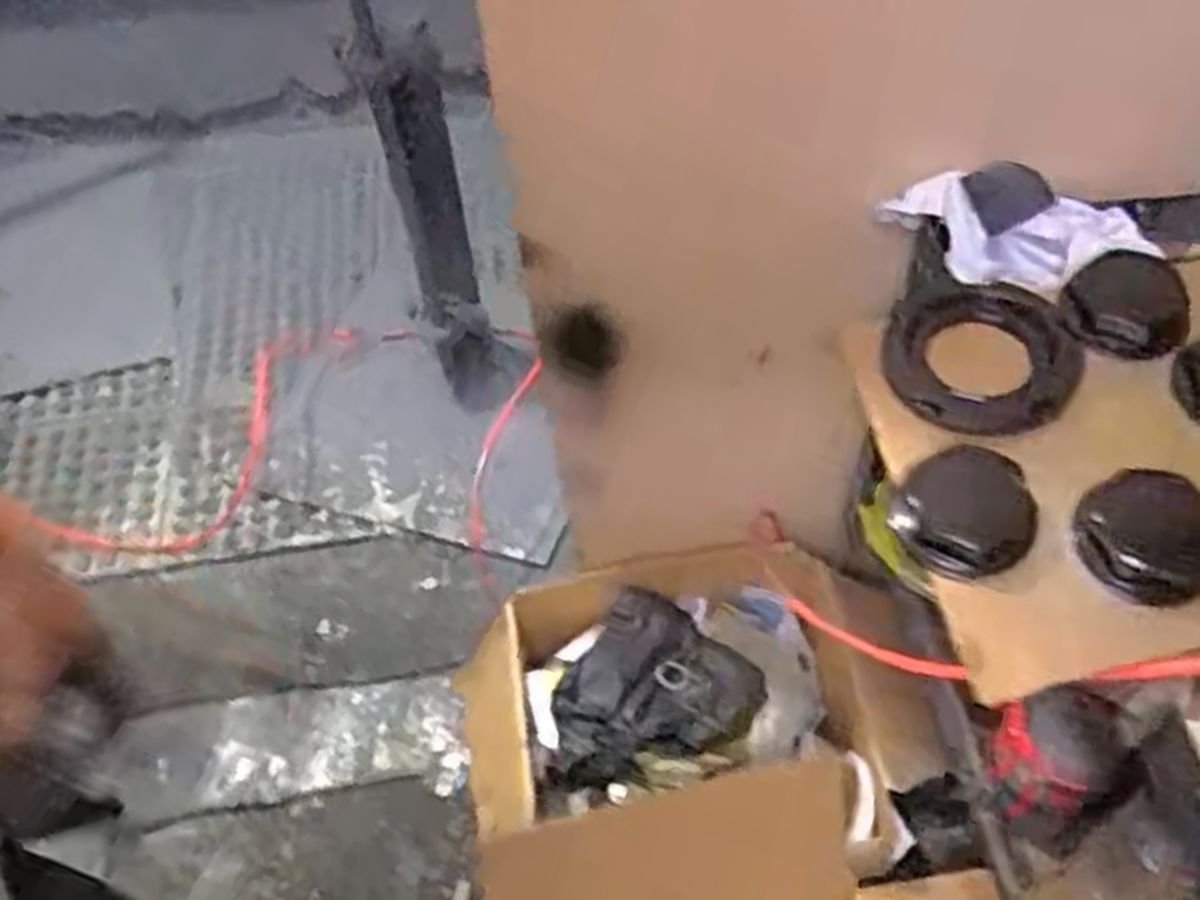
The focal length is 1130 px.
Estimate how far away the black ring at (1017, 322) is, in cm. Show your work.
Opposite edges: (879, 361), (1085, 361)
Real size: about 14.8 cm
Size in the image = 1085 - 879 = 206 px
Depth = focal length * real size / size in the image = 1130 * 14.8 / 206 = 81.2 cm
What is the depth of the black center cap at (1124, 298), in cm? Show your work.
Opposite edges: (1059, 305), (1189, 305)
Real size: about 9.8 cm
Size in the image = 1189 - 1059 = 130 px
Depth = focal length * real size / size in the image = 1130 * 9.8 / 130 = 85.2 cm
